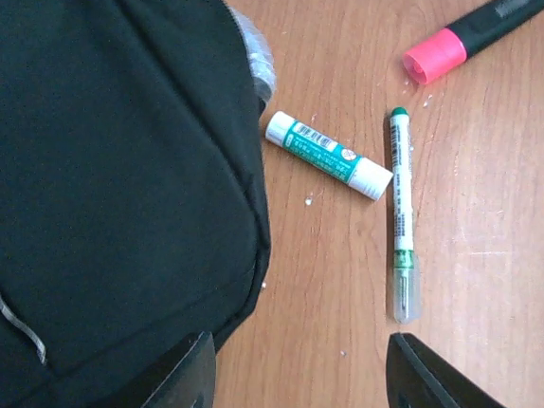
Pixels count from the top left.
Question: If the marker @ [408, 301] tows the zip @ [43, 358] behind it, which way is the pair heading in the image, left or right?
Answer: right

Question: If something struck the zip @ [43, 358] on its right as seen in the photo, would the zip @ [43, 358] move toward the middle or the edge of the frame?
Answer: the edge

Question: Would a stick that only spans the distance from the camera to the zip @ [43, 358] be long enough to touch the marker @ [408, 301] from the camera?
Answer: no

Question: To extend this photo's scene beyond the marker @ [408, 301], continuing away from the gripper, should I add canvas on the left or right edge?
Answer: right

